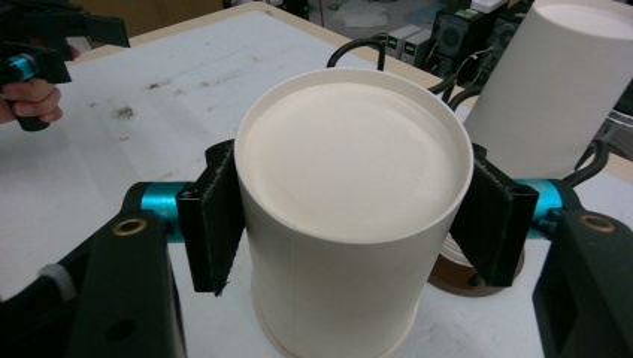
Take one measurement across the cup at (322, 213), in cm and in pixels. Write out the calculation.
Actual size ~ 5.1 cm
Opposite edges: (245, 213), (456, 213)
Apparent size = 456 - 245 = 211 px
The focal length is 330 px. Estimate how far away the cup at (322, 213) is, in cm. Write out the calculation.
Distance = focal length * actual size / apparent size = 330 * 5.1 / 211 = 8.0 cm
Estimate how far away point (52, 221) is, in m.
0.299
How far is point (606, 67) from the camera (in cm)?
14.5
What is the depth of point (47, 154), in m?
0.361
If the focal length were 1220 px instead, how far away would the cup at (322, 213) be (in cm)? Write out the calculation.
Distance = focal length * actual size / apparent size = 1220 * 5.1 / 211 = 29.5 cm
